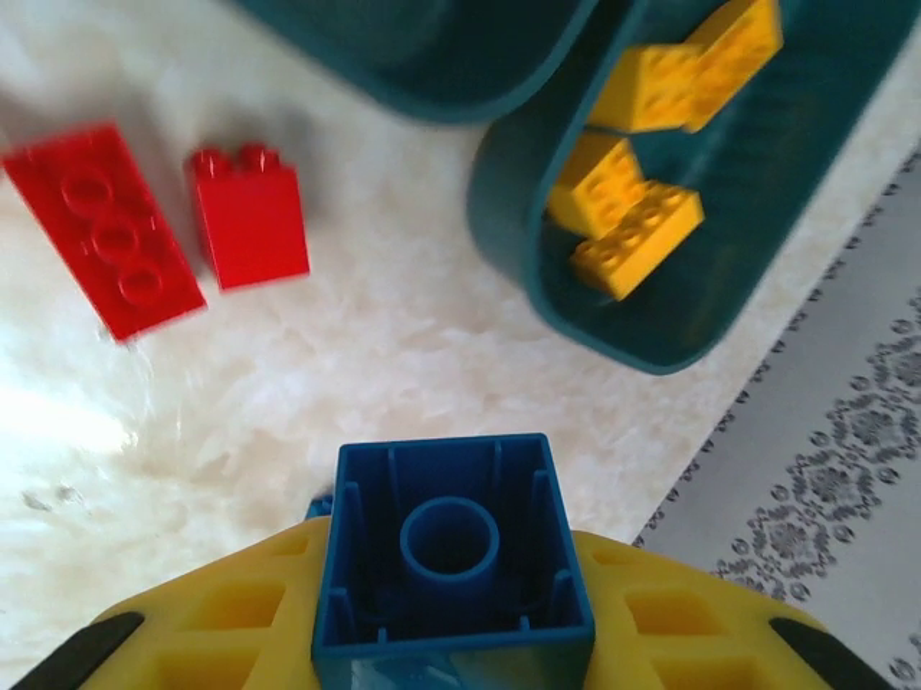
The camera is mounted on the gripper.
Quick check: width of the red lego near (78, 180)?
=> 0.032 meters.
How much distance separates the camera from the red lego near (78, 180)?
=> 0.165 meters.
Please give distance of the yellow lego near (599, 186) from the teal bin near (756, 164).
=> 0.127 meters.
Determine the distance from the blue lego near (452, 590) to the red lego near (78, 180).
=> 0.163 meters.
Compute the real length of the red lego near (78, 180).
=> 0.062 meters.
